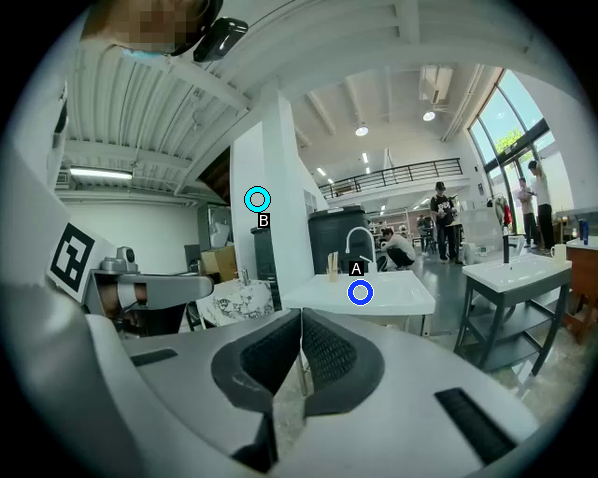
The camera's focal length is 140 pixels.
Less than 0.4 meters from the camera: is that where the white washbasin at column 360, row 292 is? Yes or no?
No
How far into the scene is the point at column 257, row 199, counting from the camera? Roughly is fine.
1.9 meters
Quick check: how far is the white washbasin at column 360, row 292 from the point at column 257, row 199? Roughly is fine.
1.8 meters
